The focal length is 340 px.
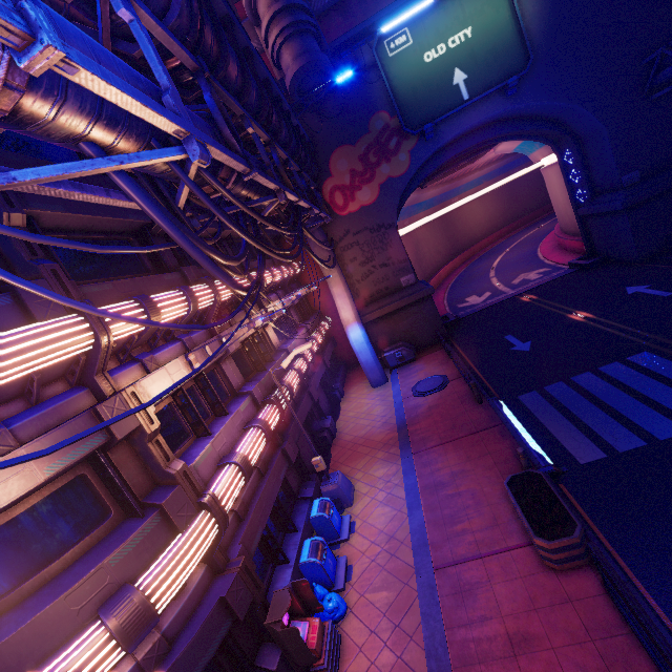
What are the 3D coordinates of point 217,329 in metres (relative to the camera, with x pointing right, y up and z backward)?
(-4.10, 0.24, -11.67)

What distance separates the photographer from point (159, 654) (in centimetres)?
622

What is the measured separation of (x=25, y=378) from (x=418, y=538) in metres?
10.1

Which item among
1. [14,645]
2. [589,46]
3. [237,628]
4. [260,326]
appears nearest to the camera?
[14,645]

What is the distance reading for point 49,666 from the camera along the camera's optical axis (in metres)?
4.93

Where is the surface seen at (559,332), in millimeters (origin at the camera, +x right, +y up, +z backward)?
(11746, 193, -17688)

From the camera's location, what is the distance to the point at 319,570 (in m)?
9.31

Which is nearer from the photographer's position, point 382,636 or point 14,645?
point 14,645

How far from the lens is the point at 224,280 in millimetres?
6445

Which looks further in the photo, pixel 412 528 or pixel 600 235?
pixel 600 235

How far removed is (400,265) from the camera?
23.1 metres

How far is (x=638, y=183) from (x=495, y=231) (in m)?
37.0

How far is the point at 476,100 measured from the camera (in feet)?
64.1

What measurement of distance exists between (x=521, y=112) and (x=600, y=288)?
476 inches

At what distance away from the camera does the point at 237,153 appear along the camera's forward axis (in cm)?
736

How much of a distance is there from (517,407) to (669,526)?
247 inches

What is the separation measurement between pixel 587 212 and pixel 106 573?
1201 inches

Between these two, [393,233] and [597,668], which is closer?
[597,668]

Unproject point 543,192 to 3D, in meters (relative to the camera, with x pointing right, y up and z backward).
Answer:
(35.58, 24.59, -57.66)

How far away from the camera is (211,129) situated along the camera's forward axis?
22.6 feet

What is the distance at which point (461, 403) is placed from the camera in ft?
50.2

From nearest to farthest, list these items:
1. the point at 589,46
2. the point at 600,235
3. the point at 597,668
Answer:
the point at 597,668
the point at 589,46
the point at 600,235

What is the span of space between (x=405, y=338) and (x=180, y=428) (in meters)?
17.6
